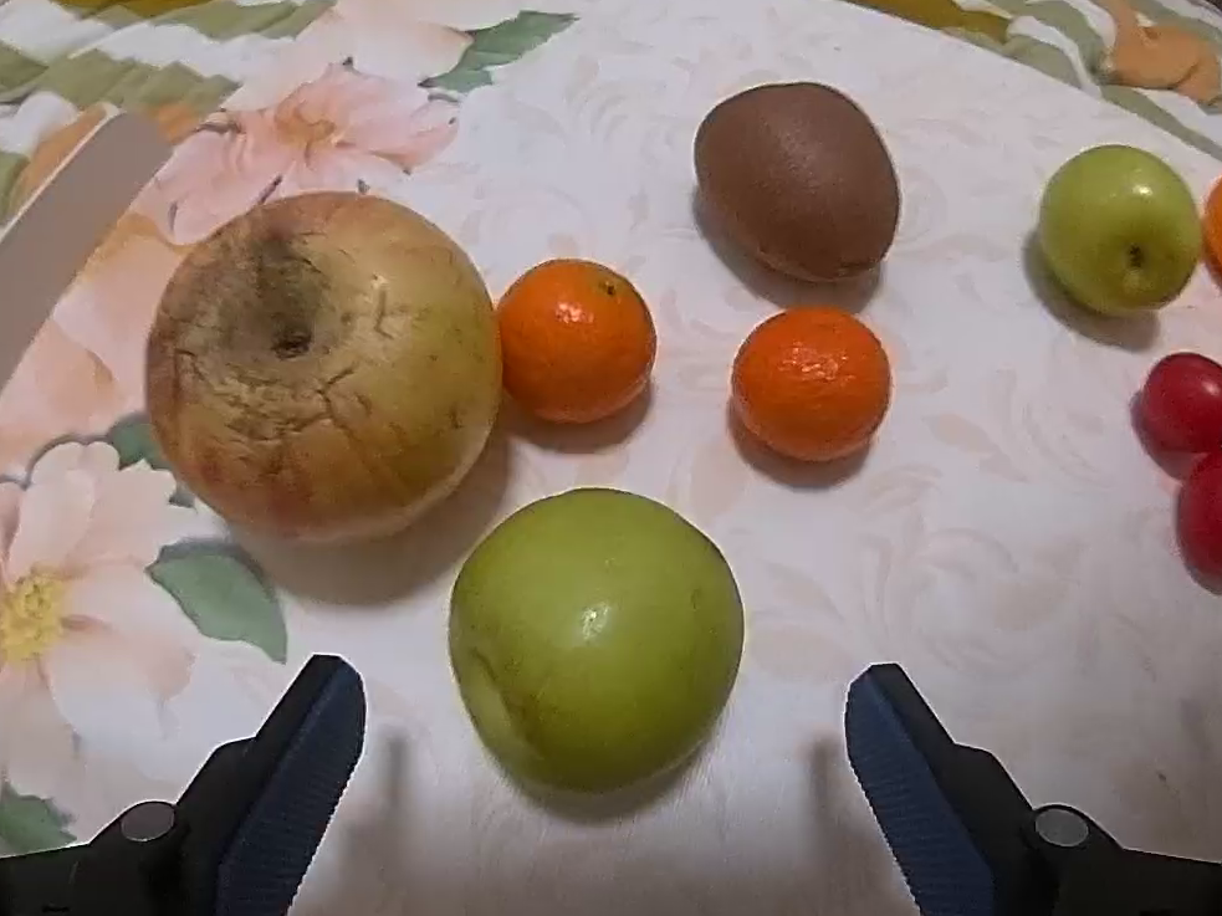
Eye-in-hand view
What does the green apple seen at (x=597, y=635) measure across? Give it in cm. Tell me briefly.
Roughly 4.9 cm.
Say the depth of the green apple seen at (x=597, y=635). Give it in cm. Tell me briefly.
I'd say 11.0 cm.
